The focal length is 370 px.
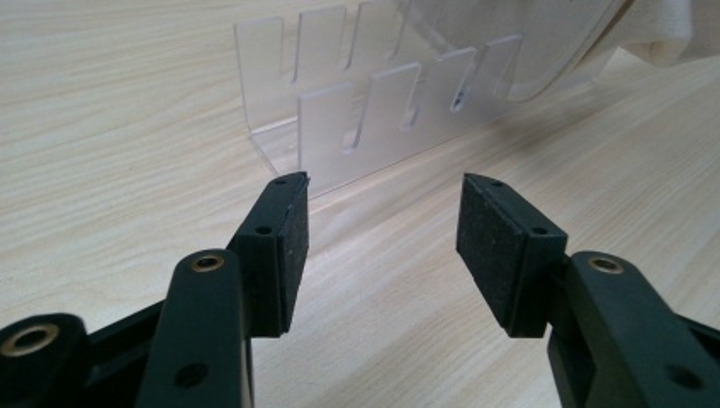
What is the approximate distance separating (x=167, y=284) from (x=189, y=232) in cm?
2.9

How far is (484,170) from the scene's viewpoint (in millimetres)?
236

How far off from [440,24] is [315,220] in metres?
0.17

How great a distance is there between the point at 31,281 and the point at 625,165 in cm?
34.8

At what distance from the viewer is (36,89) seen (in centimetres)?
23.7

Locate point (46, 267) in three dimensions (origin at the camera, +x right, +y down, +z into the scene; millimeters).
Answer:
(-140, 28, 163)

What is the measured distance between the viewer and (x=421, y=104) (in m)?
0.20

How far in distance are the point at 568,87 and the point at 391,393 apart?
0.29 metres

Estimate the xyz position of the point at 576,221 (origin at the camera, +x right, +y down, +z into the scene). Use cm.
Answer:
(12.8, 1.0, 21.7)

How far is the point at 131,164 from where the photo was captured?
20.6 centimetres

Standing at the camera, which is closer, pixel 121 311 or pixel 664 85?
pixel 121 311

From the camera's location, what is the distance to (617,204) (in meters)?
0.23

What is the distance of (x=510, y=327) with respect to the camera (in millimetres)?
85

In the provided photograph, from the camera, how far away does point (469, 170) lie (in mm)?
234

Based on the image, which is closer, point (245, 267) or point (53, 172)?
point (245, 267)

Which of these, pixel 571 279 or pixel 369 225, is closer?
pixel 571 279

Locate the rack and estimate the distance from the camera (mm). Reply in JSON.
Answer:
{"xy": [365, 109], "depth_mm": 174}

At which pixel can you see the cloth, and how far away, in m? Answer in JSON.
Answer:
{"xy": [671, 33], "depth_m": 0.140}

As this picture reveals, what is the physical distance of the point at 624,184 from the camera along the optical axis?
0.798 ft
